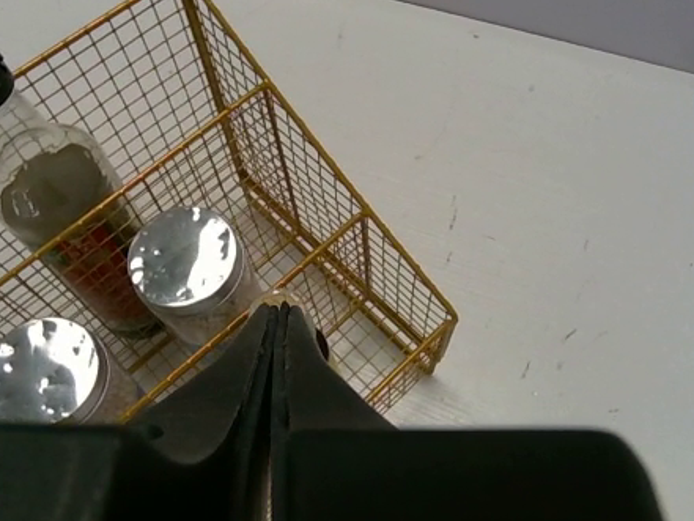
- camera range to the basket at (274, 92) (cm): 33.4
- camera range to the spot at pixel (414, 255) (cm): 50.6
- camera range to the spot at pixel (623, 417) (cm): 44.4
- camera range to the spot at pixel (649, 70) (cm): 58.3
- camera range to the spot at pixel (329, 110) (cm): 57.6
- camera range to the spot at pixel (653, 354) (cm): 46.4
